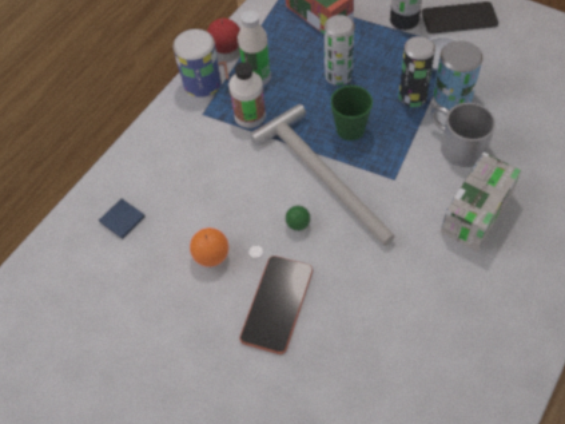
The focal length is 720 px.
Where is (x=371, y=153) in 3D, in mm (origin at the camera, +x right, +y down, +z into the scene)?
(160, -105, 1276)

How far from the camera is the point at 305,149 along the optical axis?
1257mm

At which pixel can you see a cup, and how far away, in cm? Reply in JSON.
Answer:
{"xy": [350, 106], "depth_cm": 129.2}

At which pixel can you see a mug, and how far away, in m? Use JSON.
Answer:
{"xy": [466, 126], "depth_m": 1.276}

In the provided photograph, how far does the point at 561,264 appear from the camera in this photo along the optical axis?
1.140m

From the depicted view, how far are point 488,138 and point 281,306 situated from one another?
446 millimetres

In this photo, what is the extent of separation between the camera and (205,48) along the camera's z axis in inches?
50.42

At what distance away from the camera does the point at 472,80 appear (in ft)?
4.108

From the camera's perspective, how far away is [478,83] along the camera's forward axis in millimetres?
1347

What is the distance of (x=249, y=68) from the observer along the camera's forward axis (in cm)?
122.9

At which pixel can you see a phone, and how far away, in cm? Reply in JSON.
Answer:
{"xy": [277, 305], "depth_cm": 112.2}

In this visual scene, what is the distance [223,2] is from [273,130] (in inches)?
31.79

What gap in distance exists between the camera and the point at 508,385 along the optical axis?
104.2 centimetres

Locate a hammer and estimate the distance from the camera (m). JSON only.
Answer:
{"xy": [321, 169], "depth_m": 1.233}

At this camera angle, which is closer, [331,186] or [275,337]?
[275,337]

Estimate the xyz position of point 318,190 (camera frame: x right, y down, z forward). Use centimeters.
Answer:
(6.2, -3.7, 124.0)

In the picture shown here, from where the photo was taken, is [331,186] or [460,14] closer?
[331,186]

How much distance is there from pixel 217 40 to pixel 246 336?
1.941 feet

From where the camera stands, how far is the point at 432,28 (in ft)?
4.651

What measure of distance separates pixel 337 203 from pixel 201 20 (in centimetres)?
89.3
